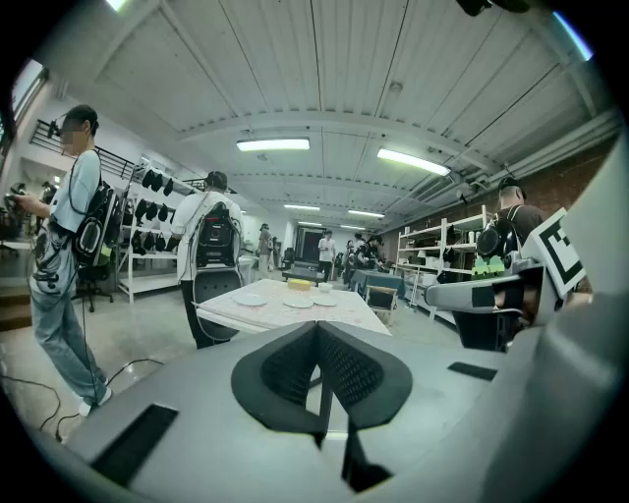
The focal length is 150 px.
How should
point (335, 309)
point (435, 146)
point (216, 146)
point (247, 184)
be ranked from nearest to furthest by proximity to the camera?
point (335, 309), point (435, 146), point (216, 146), point (247, 184)

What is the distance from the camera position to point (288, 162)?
348.1 cm

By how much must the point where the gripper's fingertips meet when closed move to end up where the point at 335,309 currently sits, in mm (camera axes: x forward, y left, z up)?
(627, -91, -254)

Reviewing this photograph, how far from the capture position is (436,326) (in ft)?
7.821

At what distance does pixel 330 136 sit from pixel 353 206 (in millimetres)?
3666

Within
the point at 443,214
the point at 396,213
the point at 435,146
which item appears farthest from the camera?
the point at 396,213

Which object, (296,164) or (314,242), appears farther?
(314,242)

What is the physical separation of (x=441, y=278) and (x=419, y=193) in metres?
2.613

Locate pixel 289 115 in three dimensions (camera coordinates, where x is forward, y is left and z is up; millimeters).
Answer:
(1927, 443, 2223)

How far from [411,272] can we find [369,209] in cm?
301.7

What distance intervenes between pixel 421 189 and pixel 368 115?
2882mm

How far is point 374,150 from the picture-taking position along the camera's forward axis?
2.631 metres

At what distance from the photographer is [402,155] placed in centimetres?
206.6

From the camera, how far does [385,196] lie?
4630 mm

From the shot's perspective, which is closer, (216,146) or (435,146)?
(435,146)

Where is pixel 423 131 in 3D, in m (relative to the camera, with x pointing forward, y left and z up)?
(1.773, -1.790, 2.012)

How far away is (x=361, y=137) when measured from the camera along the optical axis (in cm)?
231.5

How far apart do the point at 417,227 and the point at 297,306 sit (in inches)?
219.20

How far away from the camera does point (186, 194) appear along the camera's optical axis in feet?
7.876

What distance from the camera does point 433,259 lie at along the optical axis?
323.7 centimetres

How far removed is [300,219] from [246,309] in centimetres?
560.2

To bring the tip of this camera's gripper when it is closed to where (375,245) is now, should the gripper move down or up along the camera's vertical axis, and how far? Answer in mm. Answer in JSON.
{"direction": "up", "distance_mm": 181}

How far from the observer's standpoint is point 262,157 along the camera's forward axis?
2681mm

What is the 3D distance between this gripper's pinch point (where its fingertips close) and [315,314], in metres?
0.593

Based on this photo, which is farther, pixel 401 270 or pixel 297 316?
pixel 401 270

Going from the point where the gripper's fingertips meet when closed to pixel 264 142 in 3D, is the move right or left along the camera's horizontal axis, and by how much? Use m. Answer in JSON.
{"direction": "left", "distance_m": 0.933}

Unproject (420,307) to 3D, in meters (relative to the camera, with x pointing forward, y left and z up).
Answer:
(3.654, -2.996, -1.636)
